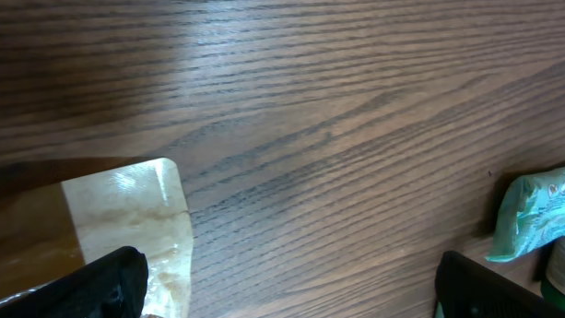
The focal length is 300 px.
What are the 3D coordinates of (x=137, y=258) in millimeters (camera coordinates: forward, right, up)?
(96, -46, -32)

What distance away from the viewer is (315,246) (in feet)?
0.628

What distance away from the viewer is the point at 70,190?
12.0 cm

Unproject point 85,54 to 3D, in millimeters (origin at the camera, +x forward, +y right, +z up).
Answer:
(116, -76, 40)

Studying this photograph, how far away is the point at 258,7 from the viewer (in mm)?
132

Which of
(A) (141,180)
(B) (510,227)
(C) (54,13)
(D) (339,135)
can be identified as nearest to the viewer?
(C) (54,13)

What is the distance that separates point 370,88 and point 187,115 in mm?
99

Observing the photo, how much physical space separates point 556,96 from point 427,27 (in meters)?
0.150

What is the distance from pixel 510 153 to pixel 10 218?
308mm

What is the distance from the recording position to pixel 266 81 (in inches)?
5.68

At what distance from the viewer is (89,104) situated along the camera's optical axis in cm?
12.2

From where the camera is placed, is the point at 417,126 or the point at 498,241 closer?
the point at 417,126

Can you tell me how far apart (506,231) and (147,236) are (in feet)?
0.847

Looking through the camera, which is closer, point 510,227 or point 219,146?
point 219,146

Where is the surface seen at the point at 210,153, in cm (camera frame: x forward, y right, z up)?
(14.6, -3.5, 0.3)

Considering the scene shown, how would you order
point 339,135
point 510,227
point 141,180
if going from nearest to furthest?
1. point 141,180
2. point 339,135
3. point 510,227

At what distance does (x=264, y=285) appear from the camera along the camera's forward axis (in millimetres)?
187

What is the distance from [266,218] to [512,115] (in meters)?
0.198

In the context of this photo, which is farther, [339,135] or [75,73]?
[339,135]

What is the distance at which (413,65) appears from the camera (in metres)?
0.172

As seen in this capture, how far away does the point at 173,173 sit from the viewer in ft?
0.464

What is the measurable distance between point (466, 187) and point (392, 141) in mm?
92

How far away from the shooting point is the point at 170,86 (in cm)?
13.0
